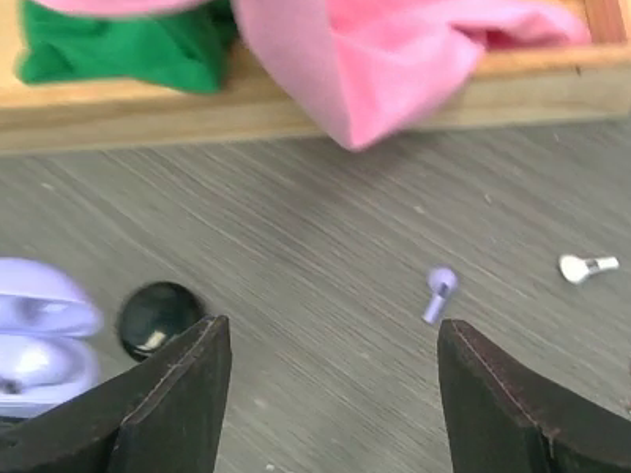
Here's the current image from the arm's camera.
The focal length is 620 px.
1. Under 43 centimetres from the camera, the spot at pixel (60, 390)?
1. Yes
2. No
1. Yes
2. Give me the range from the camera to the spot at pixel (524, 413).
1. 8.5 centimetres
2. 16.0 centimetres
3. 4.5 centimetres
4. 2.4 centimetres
1. 8.5 centimetres
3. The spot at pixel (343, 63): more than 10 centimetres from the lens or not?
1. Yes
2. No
1. Yes
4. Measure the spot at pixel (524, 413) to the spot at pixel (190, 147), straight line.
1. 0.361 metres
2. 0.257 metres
1. 0.361 metres
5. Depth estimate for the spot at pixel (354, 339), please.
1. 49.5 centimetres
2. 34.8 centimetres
2. 34.8 centimetres
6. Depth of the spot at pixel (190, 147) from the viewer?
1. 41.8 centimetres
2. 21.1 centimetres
1. 41.8 centimetres
